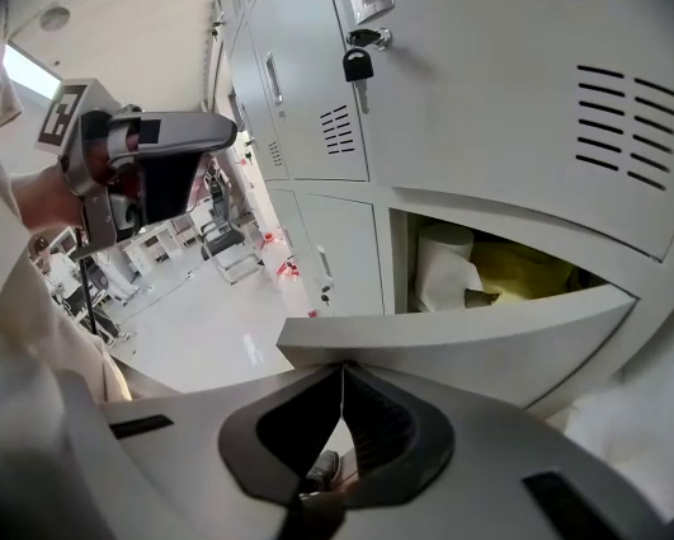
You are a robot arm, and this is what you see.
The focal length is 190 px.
Q1. Need to know how much deeper pixel <177, 244> is than the low locker door seen at <476, 338>. In mm, please.
A1. About 3669 mm

Q2. For pixel <235, 249> and pixel <485, 342>, whose distance to the camera is larger?
A2. Pixel <235, 249>

Q3. Nearer to camera: pixel <343, 266>, or pixel <400, 130>?
A3. Pixel <400, 130>

Q4. I want to know how far pixel <216, 364> is from the camera. In mm, please.
A4. About 1287 mm

Q5. How far is pixel <420, 370> from me, looking through this camera (mm)?
A5. About 97 mm

